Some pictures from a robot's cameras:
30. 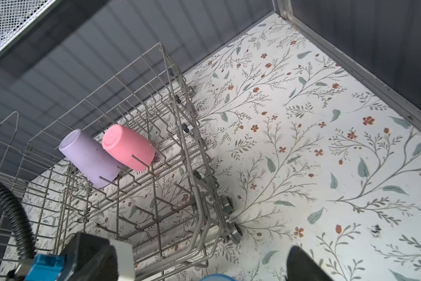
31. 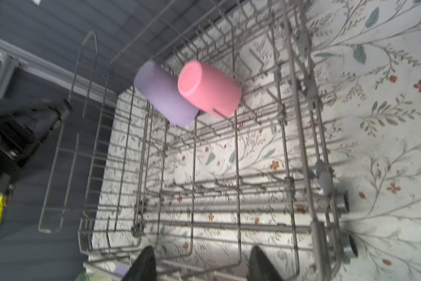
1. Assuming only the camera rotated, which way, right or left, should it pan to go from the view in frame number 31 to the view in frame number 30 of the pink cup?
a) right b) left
a) right
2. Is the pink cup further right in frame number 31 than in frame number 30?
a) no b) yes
b) yes
